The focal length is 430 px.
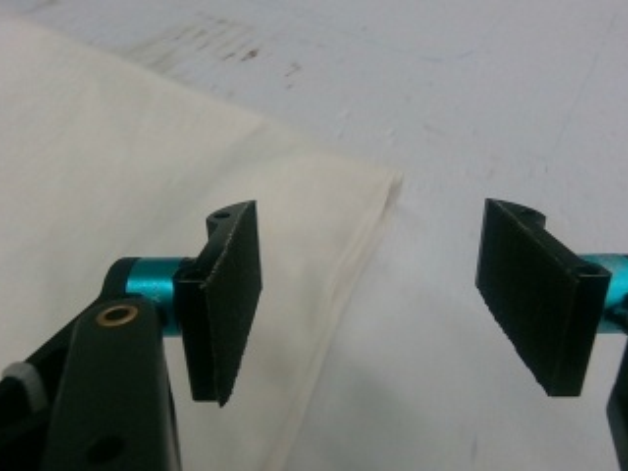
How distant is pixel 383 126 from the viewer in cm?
23.1

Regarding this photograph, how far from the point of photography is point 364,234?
0.186 meters

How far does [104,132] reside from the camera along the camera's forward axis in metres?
0.223

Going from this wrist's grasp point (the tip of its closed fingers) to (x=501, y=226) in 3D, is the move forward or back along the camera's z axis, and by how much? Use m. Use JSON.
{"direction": "back", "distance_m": 0.019}

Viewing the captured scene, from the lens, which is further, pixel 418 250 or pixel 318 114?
pixel 318 114

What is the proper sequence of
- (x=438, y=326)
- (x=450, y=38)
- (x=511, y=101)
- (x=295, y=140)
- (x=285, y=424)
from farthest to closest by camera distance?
(x=450, y=38)
(x=511, y=101)
(x=295, y=140)
(x=438, y=326)
(x=285, y=424)

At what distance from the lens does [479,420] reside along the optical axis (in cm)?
13.8

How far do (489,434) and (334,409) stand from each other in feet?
0.167

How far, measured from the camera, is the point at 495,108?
242mm

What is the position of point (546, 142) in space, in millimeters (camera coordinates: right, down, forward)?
(126, -50, 226)

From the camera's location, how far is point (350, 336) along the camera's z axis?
156 millimetres

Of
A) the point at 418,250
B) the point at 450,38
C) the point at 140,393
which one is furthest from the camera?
the point at 450,38

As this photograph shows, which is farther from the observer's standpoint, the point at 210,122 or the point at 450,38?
the point at 450,38

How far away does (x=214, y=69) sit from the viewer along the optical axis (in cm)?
26.0

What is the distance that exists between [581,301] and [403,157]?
154 mm

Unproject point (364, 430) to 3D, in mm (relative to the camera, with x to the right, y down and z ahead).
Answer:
(16, 63, 136)

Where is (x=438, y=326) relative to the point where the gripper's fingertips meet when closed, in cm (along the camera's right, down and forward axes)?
(3.5, 2.8, 4.7)

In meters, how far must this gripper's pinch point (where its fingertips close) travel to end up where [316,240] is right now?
0.072

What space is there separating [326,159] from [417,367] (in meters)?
0.110

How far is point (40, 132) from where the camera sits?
0.732 feet

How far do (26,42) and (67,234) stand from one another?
17.5cm

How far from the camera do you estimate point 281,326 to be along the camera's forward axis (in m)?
0.158

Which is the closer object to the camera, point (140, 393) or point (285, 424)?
point (140, 393)

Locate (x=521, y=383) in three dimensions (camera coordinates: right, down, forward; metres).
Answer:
(0.073, 0.052, 0.146)

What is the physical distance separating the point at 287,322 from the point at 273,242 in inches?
1.48

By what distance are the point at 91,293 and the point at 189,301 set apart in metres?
0.114

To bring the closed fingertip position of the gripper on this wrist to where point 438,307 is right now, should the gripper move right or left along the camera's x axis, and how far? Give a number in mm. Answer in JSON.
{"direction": "right", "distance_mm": 36}
